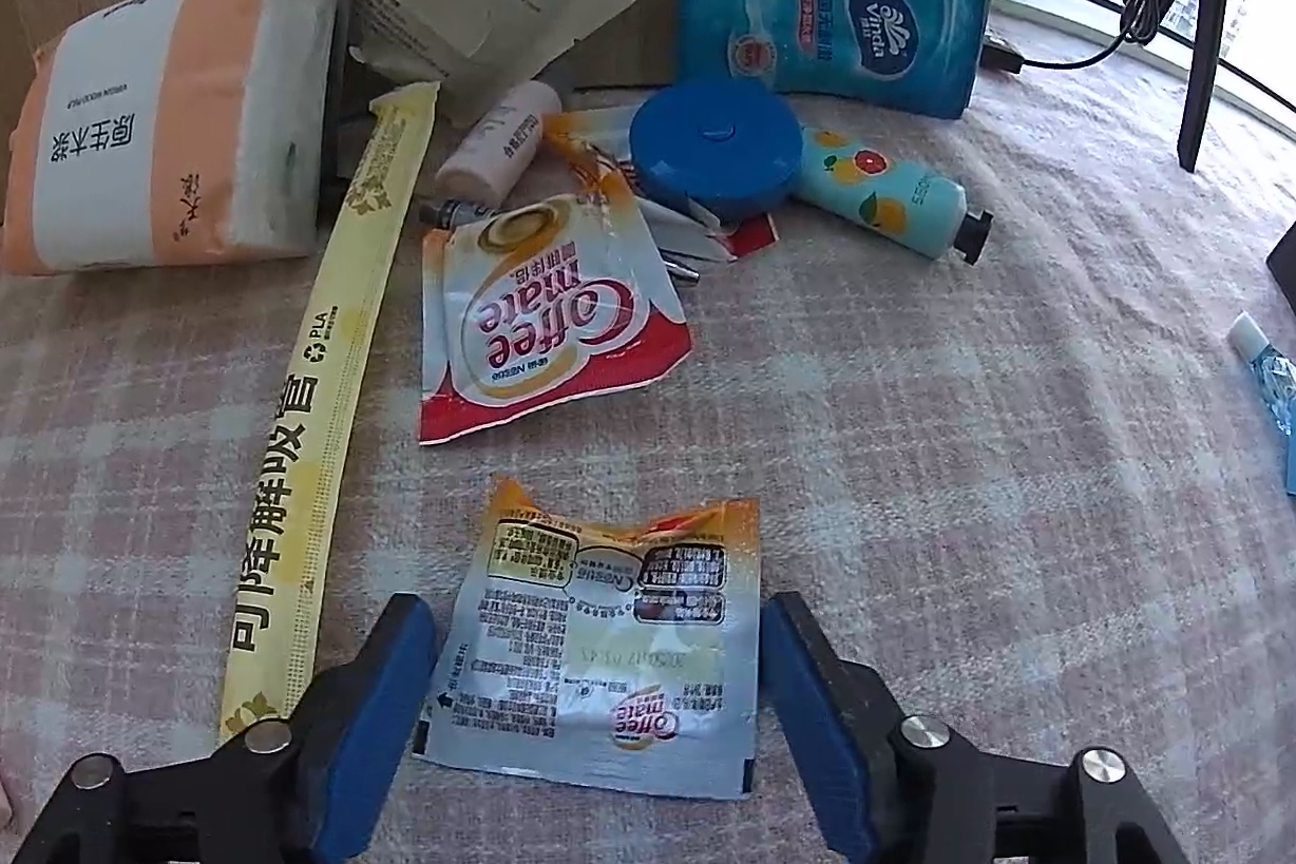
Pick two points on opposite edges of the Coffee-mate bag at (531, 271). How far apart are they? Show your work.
Actual span ≈ 5.7 cm
Endpoints: (423, 302), (652, 237)
Span in pixels = √((652 − 423)² + (302 − 237)²) = 238 px
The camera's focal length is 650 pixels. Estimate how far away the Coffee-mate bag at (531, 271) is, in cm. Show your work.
Depth = focal length × actual span ÷ span in pixels = 650 × 5.7 ÷ 238 = 15.6 cm
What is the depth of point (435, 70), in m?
0.179
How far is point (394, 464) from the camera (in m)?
0.140
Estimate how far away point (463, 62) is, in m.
0.178
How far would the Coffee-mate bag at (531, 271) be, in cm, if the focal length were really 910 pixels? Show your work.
Depth = focal length × actual span ÷ span in pixels = 910 × 5.7 ÷ 238 = 21.8 cm
